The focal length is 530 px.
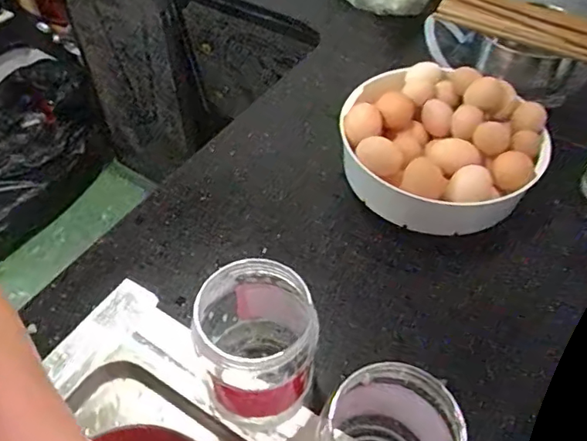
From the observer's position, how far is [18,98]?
1648mm

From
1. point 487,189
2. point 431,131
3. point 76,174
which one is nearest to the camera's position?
point 487,189

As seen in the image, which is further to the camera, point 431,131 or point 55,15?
point 55,15

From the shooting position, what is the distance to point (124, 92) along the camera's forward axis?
1325 millimetres

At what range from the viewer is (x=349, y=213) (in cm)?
59.5

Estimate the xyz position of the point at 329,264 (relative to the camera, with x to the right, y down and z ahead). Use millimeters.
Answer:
(39, 48, 571)

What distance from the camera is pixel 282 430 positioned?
1.467ft

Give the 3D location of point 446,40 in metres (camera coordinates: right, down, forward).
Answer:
(0.209, -0.246, 0.727)

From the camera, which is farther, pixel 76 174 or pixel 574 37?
pixel 76 174

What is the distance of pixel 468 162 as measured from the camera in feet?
1.746

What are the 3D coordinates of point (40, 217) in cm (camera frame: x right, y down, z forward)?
(-76.9, -1.1, 161.5)

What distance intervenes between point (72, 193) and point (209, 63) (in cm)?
75.6

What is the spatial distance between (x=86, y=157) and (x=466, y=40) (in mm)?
1268

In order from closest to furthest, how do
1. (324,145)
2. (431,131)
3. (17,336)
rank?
(17,336), (431,131), (324,145)

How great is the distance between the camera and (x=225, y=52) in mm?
1067

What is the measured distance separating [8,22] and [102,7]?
26.12 inches

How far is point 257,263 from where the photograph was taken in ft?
1.329

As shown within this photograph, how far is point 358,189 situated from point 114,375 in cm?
31.8

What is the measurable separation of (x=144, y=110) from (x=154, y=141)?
11.3 cm

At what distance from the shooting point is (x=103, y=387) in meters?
0.487

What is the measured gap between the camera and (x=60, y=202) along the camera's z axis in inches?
64.07

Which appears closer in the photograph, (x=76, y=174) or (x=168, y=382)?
(x=168, y=382)

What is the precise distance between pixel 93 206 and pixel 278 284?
1329 mm
